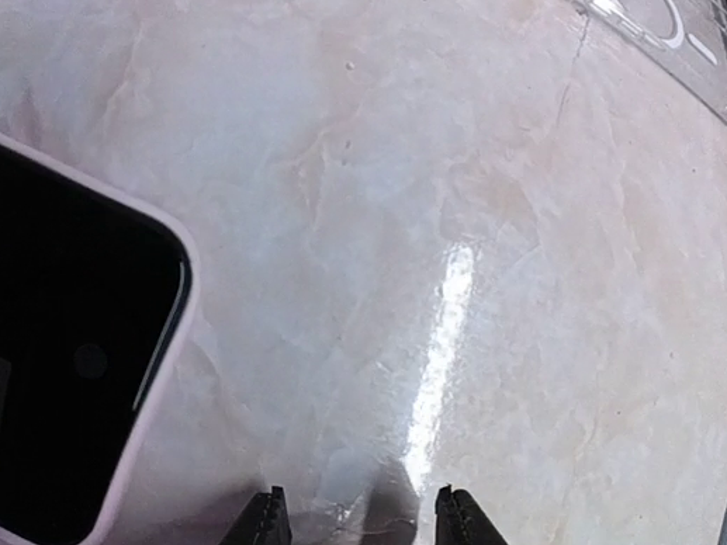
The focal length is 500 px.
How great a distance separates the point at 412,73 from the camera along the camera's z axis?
5.06 inches

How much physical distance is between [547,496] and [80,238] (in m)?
0.129

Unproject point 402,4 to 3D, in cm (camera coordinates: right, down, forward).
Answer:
(1.2, -8.0, 13.3)

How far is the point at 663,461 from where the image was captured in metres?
0.128

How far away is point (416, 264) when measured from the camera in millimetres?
117

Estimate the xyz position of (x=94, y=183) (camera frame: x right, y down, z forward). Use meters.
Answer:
(-0.060, -0.020, 0.099)

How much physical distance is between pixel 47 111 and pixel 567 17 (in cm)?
17.0

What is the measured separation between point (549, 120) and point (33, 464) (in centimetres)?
16.3

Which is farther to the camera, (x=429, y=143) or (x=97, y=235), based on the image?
(x=429, y=143)

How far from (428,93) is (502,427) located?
0.089 meters

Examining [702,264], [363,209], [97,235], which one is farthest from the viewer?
[702,264]

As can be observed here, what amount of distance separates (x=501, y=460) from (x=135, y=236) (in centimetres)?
10.0

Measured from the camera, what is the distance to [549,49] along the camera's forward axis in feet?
0.482

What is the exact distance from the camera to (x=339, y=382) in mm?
107

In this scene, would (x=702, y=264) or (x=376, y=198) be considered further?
(x=702, y=264)

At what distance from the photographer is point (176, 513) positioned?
91 millimetres

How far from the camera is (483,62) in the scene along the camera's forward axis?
5.39 inches

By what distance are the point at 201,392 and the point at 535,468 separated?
3.29 inches

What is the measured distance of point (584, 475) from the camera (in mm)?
119

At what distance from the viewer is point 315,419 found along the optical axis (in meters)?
0.104

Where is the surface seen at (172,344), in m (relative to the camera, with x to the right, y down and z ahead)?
(-0.040, 0.015, 0.098)

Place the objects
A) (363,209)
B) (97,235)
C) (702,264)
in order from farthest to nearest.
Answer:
(702,264)
(363,209)
(97,235)

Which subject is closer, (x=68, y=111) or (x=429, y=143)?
(x=68, y=111)
